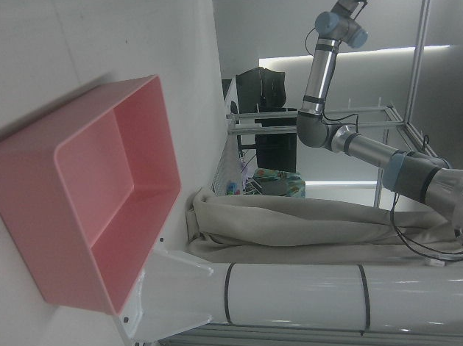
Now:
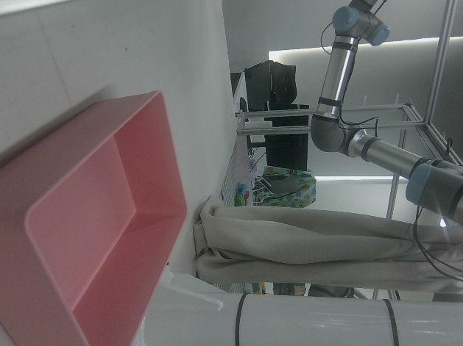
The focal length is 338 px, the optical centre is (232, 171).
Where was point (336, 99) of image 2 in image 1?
[319, 97]
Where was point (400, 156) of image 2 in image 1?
[378, 149]
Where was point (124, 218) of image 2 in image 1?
[124, 192]
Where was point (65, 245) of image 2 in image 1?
[74, 205]
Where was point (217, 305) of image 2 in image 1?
[208, 271]
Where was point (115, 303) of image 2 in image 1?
[118, 257]
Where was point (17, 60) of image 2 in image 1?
[38, 40]
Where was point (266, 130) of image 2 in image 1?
[255, 130]
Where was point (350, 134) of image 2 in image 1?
[333, 130]
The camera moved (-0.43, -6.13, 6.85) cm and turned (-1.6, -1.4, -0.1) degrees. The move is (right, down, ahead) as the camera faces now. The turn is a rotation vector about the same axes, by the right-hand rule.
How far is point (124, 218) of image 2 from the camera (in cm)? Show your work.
Same point in image 1: (124, 192)
Lens distortion: small
Corrected for the turn = (124, 192) rotated by (1.6, 1.4, 0.1) degrees = (133, 182)
Parallax in y = 182 − 218 = -36 px
Pixels from centre = 182 − 171 = 11 px
Depth = (focal length × move down − pixels from centre × move ahead) ÷ parallax = (338 × (-6.13) − 11 × 6.85) ÷ (-36) = (-2071.94 − 75.35) ÷ (-36) = -2147.29 ÷ (-36) = 59.6 cm
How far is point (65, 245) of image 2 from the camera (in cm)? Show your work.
Same point in image 1: (74, 205)
Lens distortion: small
Corrected for the turn = (74, 205) rotated by (1.6, 1.4, 0.1) degrees = (84, 195)
Parallax in y = 195 − 245 = -50 px
Pixels from centre = 195 − 171 = 24 px
Depth = (focal length × move down − pixels from centre × move ahead) ÷ parallax = (338 × (-6.13) − 24 × 6.85) ÷ (-50) = (-2071.94 − 164.4) ÷ (-50) = -2236.34 ÷ (-50) = 44.7 cm
